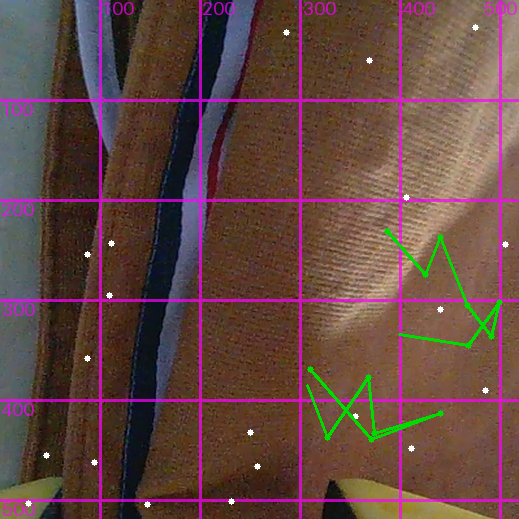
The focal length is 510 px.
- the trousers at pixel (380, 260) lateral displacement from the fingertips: right by 3 centimeters
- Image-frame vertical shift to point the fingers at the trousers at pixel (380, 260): up
